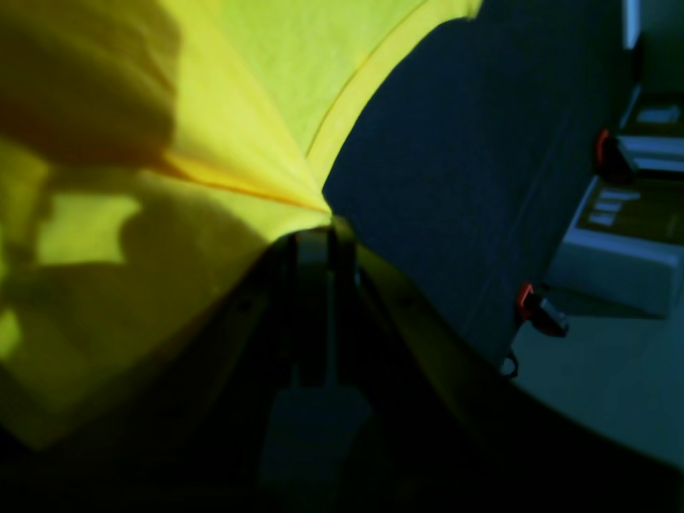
how far away is the spot at pixel [491, 239] from the camera in this shot
I'd say 375 millimetres.
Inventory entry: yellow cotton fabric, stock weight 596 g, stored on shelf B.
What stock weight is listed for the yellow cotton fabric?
596 g
i need the depth for the red clamp at [535, 307]
I'd say 454 millimetres.
From the red clamp at [535, 307], how far is the spot at pixel [457, 292]?
roughly 159 millimetres
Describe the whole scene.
A dark gripper reaches up from the bottom of the photo to a piece of bright yellow fabric that fills the upper left. The fabric lies over a dark blue surface. On the right, pale grey-blue structures and small red-and-black objects are visible beside the surface's edge.
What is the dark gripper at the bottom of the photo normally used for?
Grasping and holding things
Does the spot at pixel [487, 251] fall at a range of less than 900 millimetres from the camera? (yes/no)
yes
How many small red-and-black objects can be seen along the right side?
There are two.
